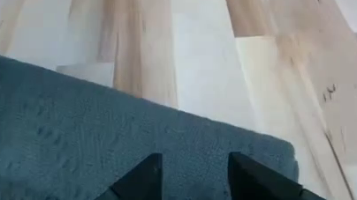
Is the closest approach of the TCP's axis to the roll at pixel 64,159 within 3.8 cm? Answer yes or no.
No.
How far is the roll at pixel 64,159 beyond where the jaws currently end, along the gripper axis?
1.3 in.
